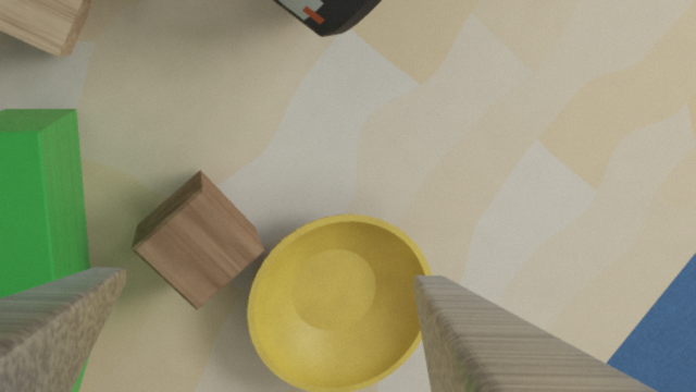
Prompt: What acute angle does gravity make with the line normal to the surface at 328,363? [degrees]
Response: Roughly 42°.

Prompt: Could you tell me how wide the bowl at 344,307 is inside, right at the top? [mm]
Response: Roughly 77 millimetres.

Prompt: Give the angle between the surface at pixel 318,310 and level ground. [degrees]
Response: Roughly 0°.

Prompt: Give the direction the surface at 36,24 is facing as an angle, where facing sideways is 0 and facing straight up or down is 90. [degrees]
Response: Roughly 90°.

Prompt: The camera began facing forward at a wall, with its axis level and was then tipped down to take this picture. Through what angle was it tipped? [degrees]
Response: Roughly 70°.

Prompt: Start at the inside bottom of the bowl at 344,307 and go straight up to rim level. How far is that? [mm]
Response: Roughly 19 millimetres.

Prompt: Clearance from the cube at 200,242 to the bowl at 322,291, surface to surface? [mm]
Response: Roughly 6 millimetres.

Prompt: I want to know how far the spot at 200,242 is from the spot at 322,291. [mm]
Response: Roughly 72 millimetres.

